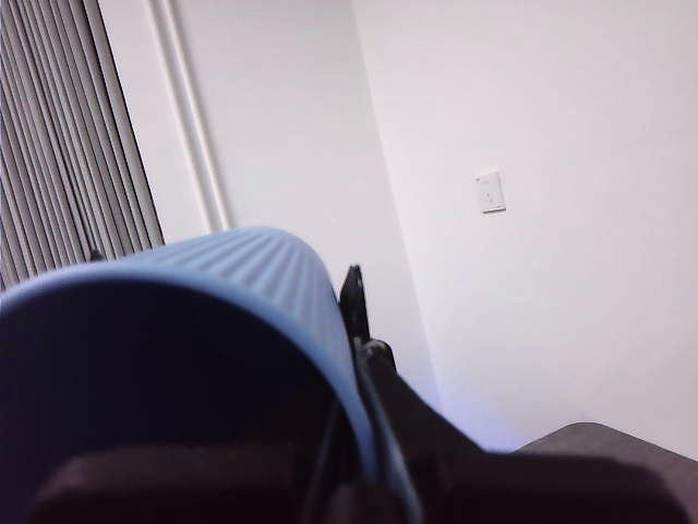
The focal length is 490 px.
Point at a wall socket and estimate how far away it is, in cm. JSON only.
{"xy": [491, 191], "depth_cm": 108.1}
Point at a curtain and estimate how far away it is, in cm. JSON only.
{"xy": [55, 141], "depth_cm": 132.5}
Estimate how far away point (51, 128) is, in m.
1.317
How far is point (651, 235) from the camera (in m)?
0.811
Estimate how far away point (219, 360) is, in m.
0.182
